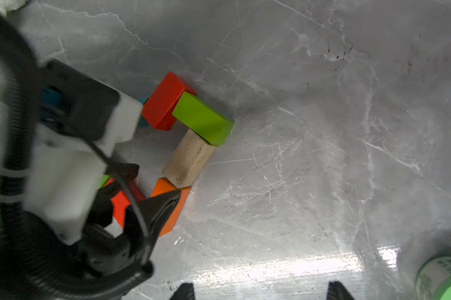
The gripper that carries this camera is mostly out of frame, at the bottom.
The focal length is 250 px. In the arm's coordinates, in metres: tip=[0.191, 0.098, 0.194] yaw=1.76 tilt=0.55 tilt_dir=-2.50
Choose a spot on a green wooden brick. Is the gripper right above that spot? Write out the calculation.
Green wooden brick: pixel (195, 113)
Where the gripper would land: (293, 211)
Offset right in the picture: about -0.106 m
Offset up in the picture: about 0.102 m
Picture right, in the arm's axes = (cos(yaw), sin(yaw)) = (cos(1.76), sin(1.76)) = (-0.188, 0.982)
Picture up, in the arm's axes = (-sin(yaw), cos(yaw)) = (-0.982, -0.188)
Move = offset right * picture right + offset up * picture up = -0.106 * (-0.188, 0.982) + 0.102 * (-0.982, -0.188) = (-0.080, -0.123) m
Goal = tip + move = (0.191, 0.098) + (-0.080, -0.123) = (0.111, -0.025) m
Distance to move = sqrt((-0.080)^2 + (-0.123)^2) = 0.147 m
Lined up (within 0.02 m)? 0.147 >= 0.02, so no
